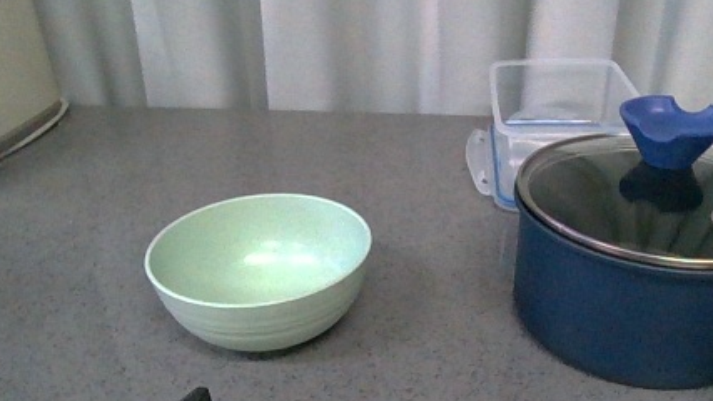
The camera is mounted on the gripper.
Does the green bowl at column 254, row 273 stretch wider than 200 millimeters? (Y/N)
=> N.
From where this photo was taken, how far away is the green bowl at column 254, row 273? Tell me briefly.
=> Measured from the camera, the green bowl at column 254, row 273 is 18.0 inches away.
